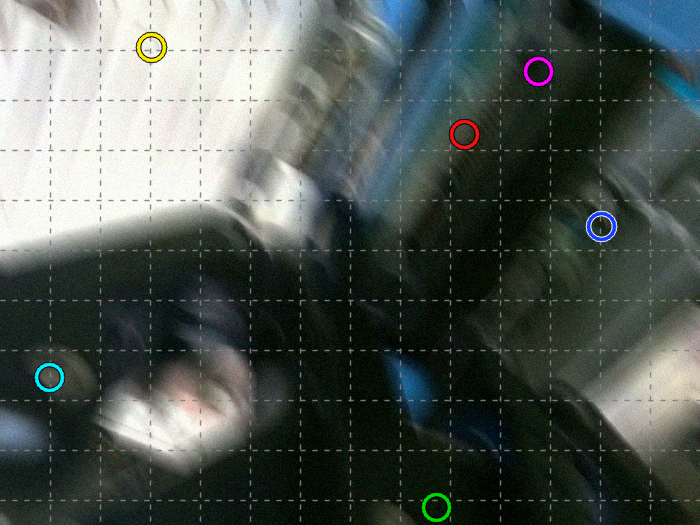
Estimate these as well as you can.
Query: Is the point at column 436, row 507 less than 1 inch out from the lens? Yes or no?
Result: no
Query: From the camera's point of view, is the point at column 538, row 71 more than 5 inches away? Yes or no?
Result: no
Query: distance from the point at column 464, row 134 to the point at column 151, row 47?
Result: ~19.4 inches
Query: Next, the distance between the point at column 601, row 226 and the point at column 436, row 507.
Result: ~20.7 inches
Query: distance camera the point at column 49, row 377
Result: ~2.7 inches
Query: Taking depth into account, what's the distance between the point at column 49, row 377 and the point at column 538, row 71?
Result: ~3.7 inches
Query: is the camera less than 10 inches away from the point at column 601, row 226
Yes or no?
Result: no
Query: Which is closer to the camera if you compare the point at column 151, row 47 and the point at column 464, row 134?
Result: the point at column 464, row 134
